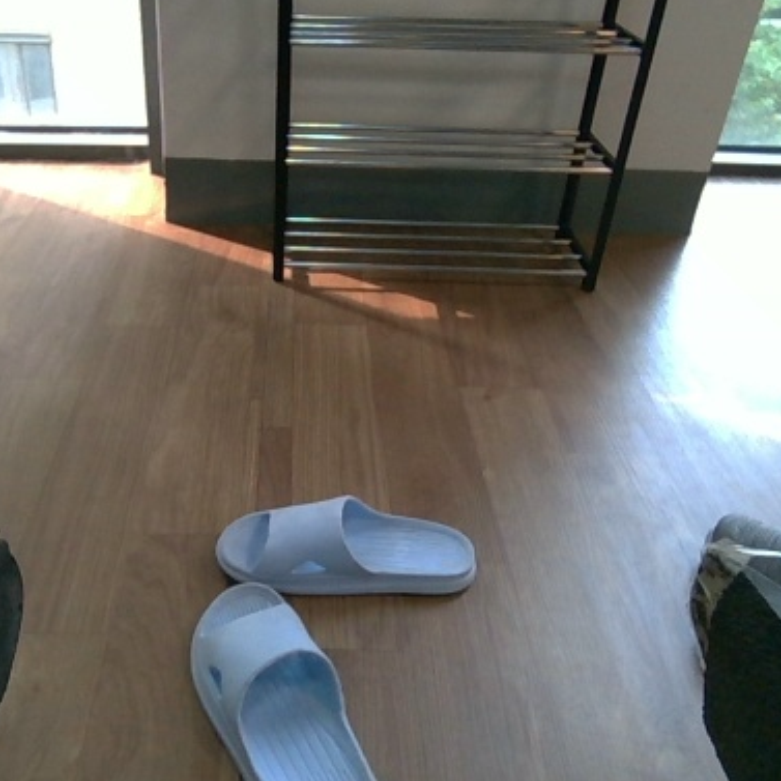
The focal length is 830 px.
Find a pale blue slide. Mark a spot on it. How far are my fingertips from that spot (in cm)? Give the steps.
Where the fingertips would meet: pixel (347, 571), depth ≈ 10.2 cm
Pale blue slide: pixel (268, 686), depth ≈ 65.3 cm
Forward = object depth − fingertip depth = 65.3 − 10.2 = 55.1 cm
Right of the fingertips ≈ -1.4 cm
Down from the fingertips ≈ 20.7 cm
Total distance = √(forward² + right² + down²) = √(55.1² + (-1.4)² + 20.7²) = 58.9 cm
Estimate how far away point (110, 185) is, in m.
1.690
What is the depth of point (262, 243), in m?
1.433
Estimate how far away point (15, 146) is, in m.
1.805
